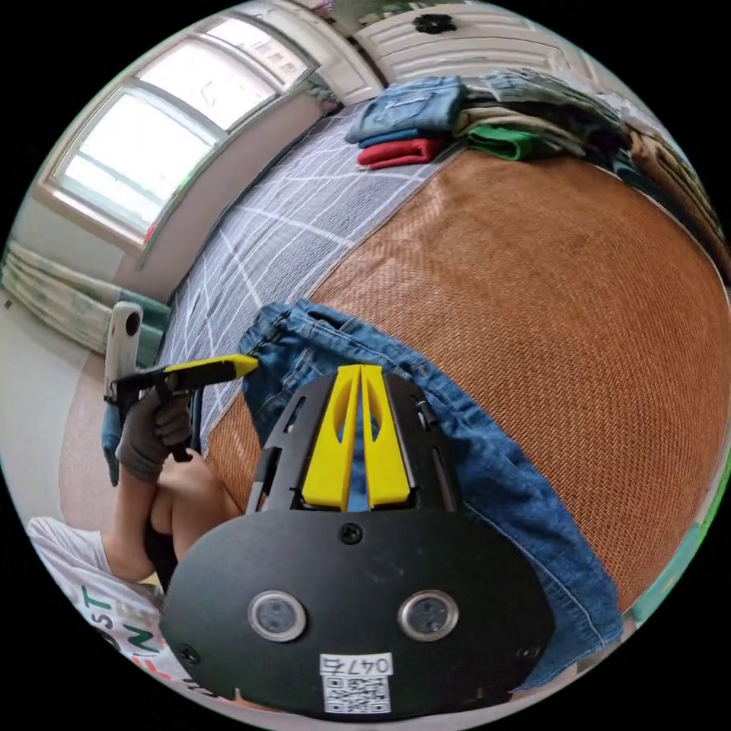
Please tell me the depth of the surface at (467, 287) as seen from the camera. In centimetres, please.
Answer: 21.9 centimetres
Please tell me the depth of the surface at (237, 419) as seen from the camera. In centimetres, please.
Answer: 34.2 centimetres
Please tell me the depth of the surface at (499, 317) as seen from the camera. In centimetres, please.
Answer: 19.2 centimetres
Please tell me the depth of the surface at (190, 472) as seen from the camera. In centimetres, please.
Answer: 26.8 centimetres
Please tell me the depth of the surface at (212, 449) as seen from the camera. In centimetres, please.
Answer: 34.9 centimetres
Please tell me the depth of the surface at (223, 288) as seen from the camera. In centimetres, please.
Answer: 59.2 centimetres
